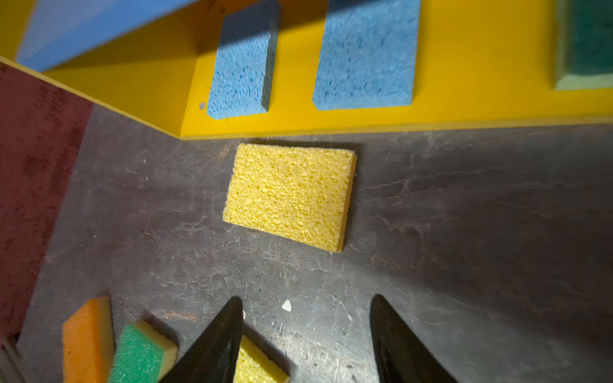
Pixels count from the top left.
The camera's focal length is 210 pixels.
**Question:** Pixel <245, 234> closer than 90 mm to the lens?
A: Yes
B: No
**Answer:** B

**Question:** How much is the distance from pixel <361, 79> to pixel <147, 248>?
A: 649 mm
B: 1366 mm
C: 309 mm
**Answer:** C

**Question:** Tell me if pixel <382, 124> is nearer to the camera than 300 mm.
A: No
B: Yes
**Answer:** B

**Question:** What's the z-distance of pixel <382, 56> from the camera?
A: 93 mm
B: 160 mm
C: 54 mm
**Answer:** B

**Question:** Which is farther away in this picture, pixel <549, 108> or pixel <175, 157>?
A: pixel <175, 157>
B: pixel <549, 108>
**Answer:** A

